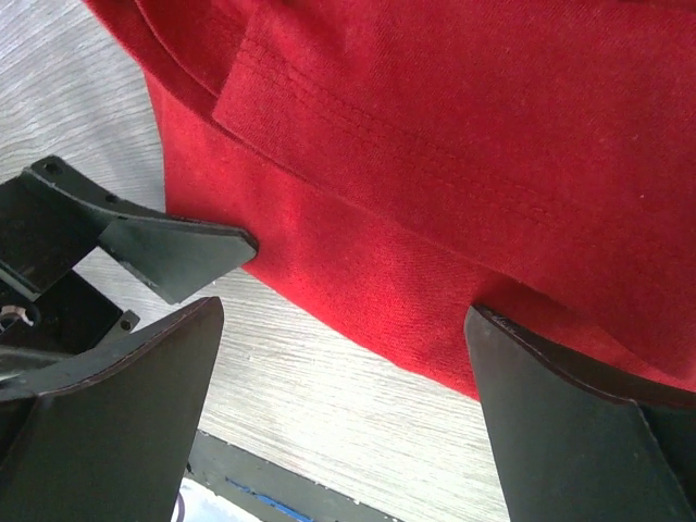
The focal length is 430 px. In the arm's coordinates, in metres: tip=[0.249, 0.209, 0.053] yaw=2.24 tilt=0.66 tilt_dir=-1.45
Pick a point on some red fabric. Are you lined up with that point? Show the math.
Red fabric: at (424, 158)
Spot straight below the gripper: (364, 291)
Error right in the picture ≈ 0.022 m
Error up in the picture ≈ 0.057 m
Picture right, in the arm's axes = (cos(yaw), sin(yaw)) = (cos(2.24), sin(2.24)) = (-0.620, 0.784)
Picture up, in the arm's axes = (-sin(yaw), cos(yaw)) = (-0.784, -0.620)
Move = error right · picture right + error up · picture up = 0.022 · (-0.620, 0.784) + 0.057 · (-0.784, -0.620) = (-0.058, -0.018) m
Goal = tip + move = (0.249, 0.209) + (-0.058, -0.018) = (0.191, 0.191) m
Distance to move = √((-0.058)² + (-0.018)²) = 0.061 m
Lined up (within 0.02 m)? 0.061 ≥ 0.02, so no
